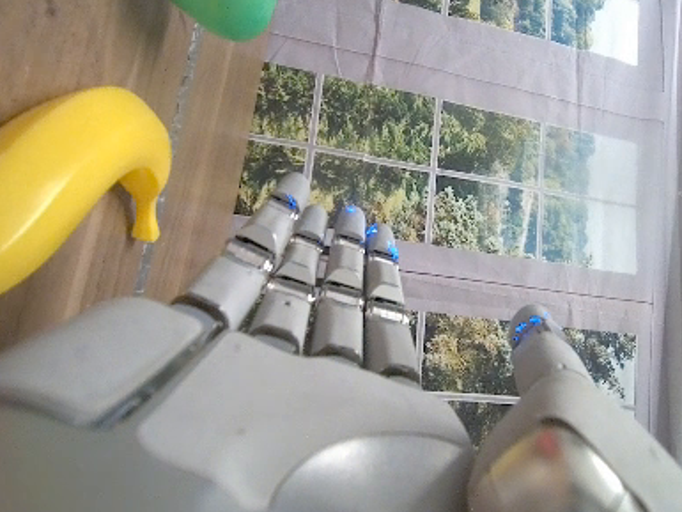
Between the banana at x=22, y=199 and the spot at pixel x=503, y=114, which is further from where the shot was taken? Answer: spot at pixel x=503, y=114
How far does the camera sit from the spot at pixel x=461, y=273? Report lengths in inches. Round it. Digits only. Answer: 24
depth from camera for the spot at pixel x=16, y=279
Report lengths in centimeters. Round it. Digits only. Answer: 15
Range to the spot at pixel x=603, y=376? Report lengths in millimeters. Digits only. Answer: 616
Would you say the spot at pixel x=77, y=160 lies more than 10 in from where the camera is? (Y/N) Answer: N
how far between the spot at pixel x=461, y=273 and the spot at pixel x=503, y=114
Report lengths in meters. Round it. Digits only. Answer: 0.27
